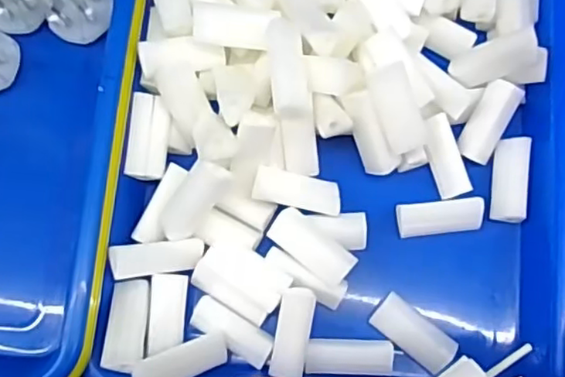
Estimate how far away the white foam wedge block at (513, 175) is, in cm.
33.7
